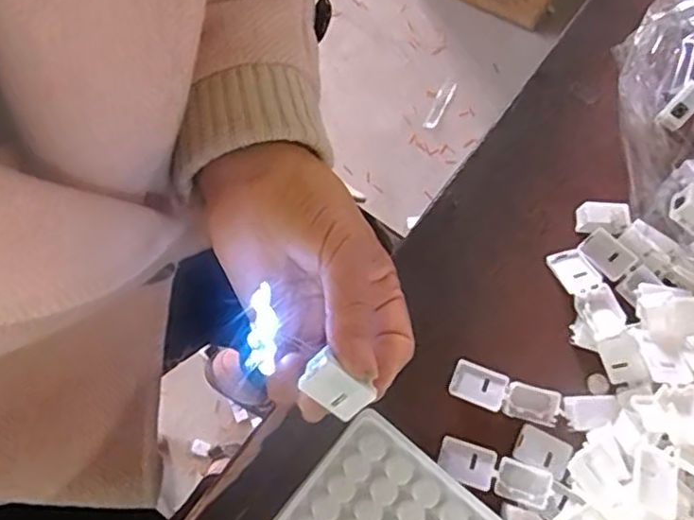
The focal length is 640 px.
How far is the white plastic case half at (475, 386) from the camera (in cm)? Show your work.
Edge pixels: (452, 375), (506, 397)
Actual span ≈ 3.1 cm
Span in the image = √((506 − 452)² + (397 − 375)²) = 58 px
Depth = focal length × actual span / span in the image = 640 × 3.1 / 58 = 34.2 cm
